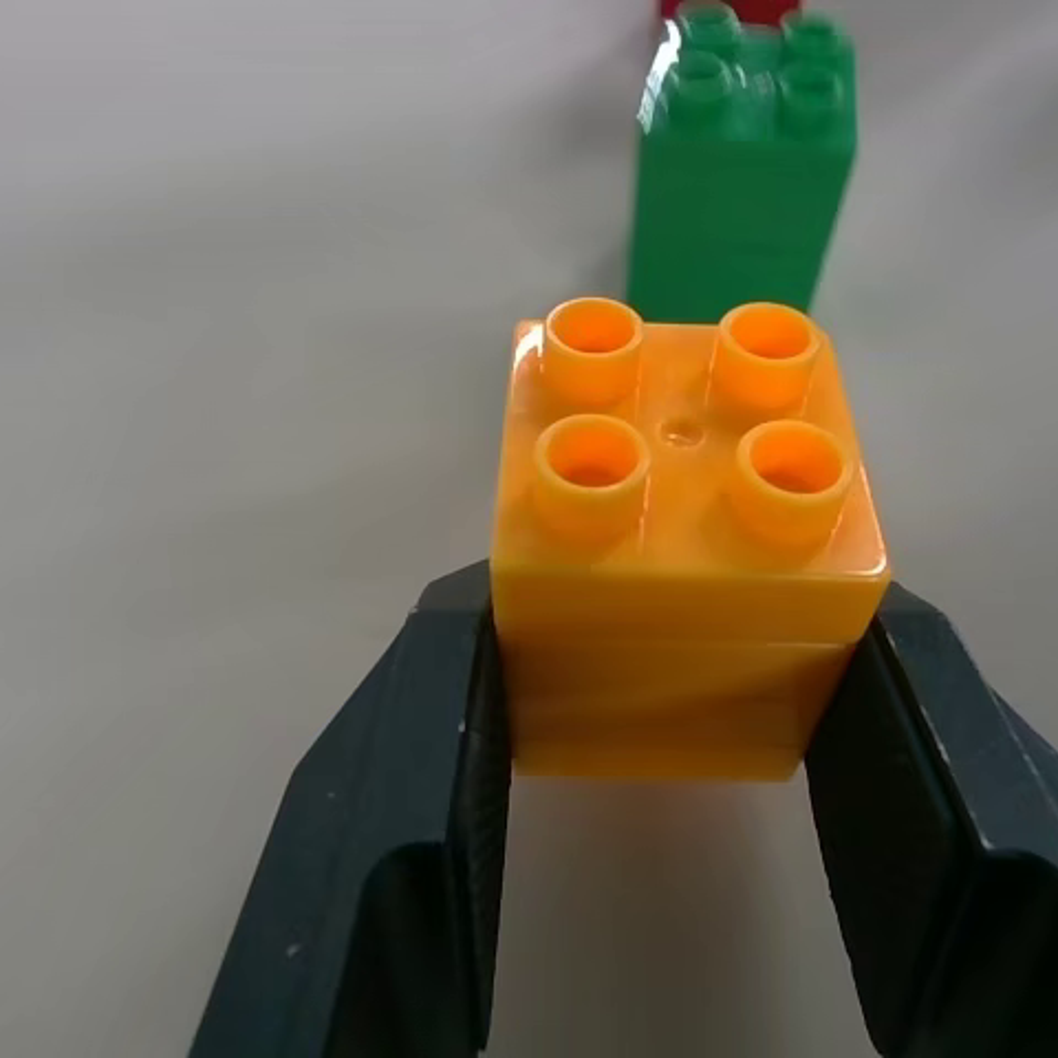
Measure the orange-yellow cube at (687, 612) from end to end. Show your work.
True span ~ 4.6 cm
Edges: (682, 773), (698, 324)
Apparent span = sqrt((698 - 682)**2 + (773 - 324)**2) = 449 px
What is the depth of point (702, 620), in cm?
7.3
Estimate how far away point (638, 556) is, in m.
0.071
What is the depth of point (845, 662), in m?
0.077
